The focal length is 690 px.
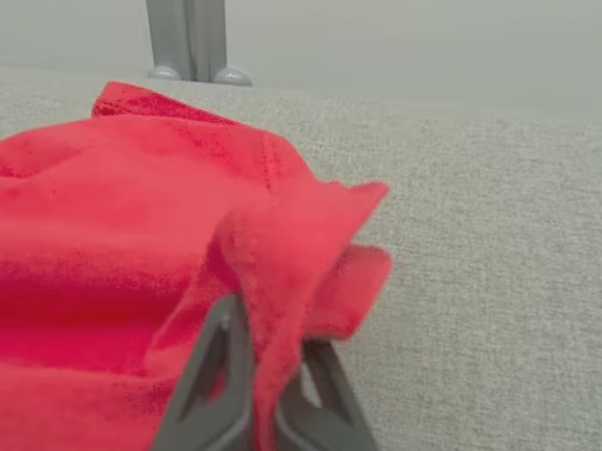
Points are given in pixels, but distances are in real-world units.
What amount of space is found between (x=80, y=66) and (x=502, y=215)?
54.5cm

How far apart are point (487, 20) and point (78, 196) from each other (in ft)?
1.75

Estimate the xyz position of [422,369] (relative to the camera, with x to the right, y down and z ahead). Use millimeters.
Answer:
(38, 45, 216)

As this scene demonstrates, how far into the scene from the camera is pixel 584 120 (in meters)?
0.37

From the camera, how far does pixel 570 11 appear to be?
62.7 centimetres

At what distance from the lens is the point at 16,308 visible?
0.16 m

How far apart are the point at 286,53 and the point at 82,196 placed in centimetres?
51.7

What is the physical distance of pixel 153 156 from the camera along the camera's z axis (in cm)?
22.4

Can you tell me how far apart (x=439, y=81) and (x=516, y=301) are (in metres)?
0.47

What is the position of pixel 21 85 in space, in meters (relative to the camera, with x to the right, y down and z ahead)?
(-0.157, -0.079, 0.378)

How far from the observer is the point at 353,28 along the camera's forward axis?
65.6 centimetres

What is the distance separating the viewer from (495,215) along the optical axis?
0.28 meters

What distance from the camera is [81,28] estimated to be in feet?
2.23

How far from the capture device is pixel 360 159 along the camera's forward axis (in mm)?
317

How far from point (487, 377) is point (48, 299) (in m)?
0.13

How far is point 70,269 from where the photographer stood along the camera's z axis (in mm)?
159

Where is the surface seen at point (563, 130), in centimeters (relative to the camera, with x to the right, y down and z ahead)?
(13.0, -4.7, 35.6)
